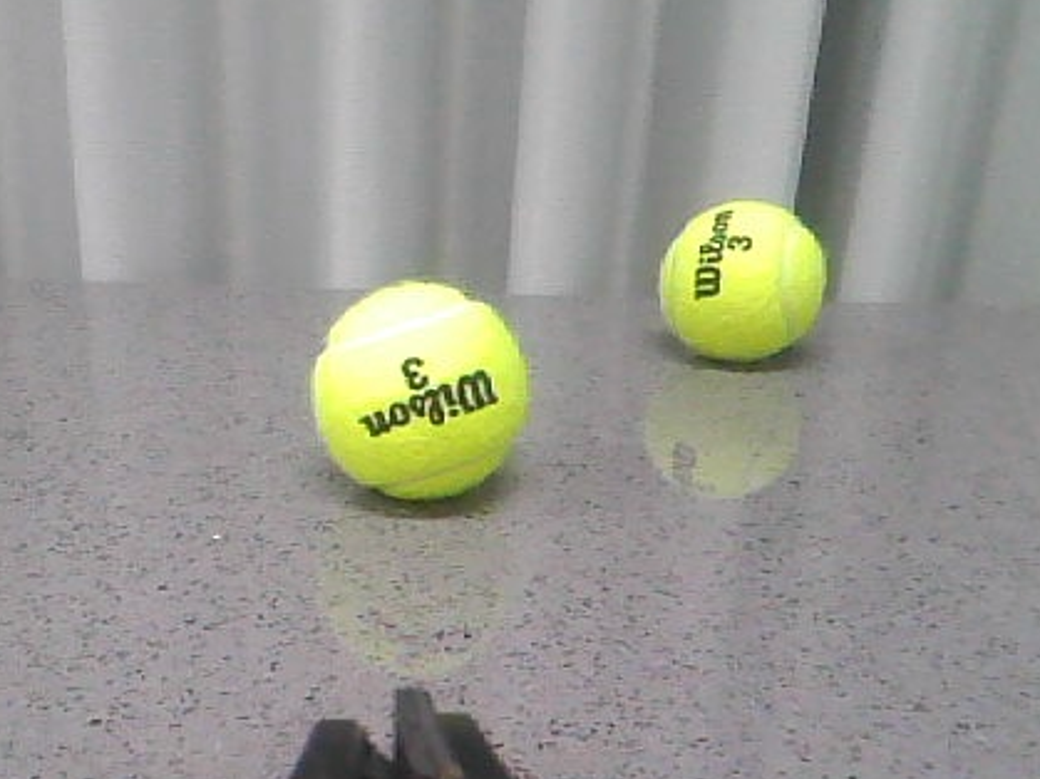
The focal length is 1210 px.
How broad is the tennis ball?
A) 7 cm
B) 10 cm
A) 7 cm
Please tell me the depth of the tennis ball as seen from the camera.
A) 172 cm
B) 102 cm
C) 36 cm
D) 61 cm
C) 36 cm
